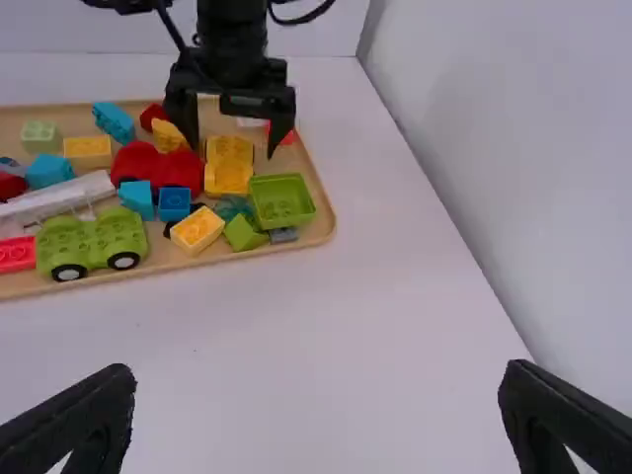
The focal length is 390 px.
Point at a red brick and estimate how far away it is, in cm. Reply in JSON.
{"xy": [17, 253], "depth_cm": 36.3}
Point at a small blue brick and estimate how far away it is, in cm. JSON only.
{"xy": [175, 204], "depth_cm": 41.7}
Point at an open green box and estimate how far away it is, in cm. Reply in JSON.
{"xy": [281, 200], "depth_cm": 44.3}
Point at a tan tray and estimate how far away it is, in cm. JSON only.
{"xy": [325, 220], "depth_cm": 47.5}
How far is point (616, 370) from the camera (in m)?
0.368
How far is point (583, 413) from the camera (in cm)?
6.7
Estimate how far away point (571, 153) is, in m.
0.382
